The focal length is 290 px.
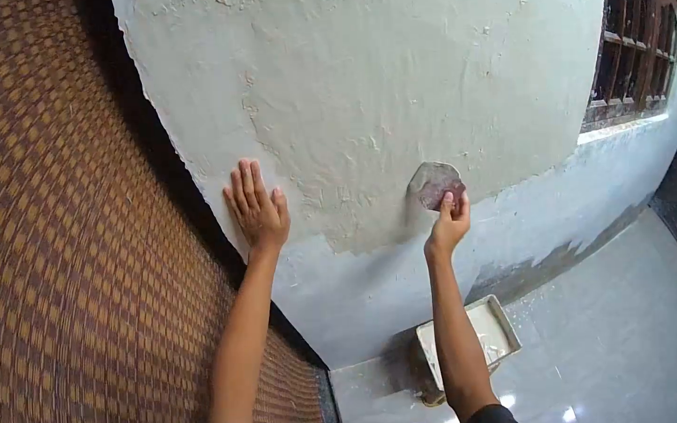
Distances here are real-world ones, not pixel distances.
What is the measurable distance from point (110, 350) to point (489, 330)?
46.65 inches

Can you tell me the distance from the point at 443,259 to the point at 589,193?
94.5cm

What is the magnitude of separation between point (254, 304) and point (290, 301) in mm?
372

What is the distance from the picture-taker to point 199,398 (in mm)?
381

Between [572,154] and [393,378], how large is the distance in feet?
4.298

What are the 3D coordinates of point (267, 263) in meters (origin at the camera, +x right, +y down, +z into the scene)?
(-0.123, 0.090, 0.485)

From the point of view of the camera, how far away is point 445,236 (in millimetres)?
490

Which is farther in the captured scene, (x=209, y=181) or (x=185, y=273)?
(x=185, y=273)

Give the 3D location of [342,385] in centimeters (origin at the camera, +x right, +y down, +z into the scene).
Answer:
(2.5, 93.5, 135.5)

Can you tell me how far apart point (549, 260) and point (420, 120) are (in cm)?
129.2

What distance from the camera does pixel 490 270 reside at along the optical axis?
1001 mm

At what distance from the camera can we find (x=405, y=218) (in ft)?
2.101

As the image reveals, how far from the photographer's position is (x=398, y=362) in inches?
55.01

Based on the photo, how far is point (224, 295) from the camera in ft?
2.301

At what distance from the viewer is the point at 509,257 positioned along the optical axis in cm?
98.5

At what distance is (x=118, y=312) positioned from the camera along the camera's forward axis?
0.904 feet

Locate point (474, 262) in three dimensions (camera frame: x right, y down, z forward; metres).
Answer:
(0.465, 0.178, 0.903)

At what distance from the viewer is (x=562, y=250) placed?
117.4 cm

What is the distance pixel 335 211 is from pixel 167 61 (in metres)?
0.401
